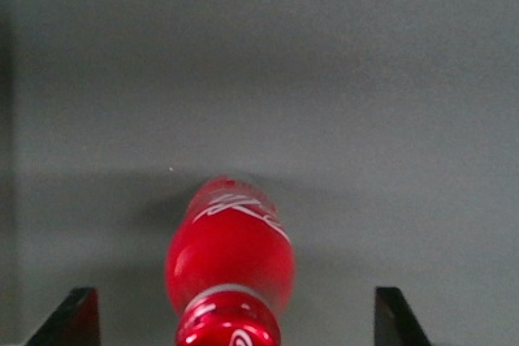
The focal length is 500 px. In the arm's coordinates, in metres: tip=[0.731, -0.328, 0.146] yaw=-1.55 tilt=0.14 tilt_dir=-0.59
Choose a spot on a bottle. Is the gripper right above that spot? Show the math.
Bottle: at (229, 263)
Going straight down, the gripper lands at: (230, 298)
Error right in the picture ≈ 0.000 m
Error up in the picture ≈ 0.009 m
Picture right, in the arm's axes = (cos(yaw), sin(yaw)) = (cos(-1.55), sin(-1.55)) = (0.021, -1.000)
Picture up, in the arm's axes = (-sin(yaw), cos(yaw)) = (1.000, 0.021)
Move = error right * picture right + error up * picture up = 0.000 * (0.021, -1.000) + 0.009 * (1.000, 0.021) = (0.009, 0.000) m
Target = tip + move = (0.731, -0.328) + (0.009, 0.000) = (0.740, -0.328) m
Distance to move = sqrt(0.009^2 + 0.000^2) = 0.009 m
Lined up (within 0.02 m)? 0.009 < 0.02, so yes
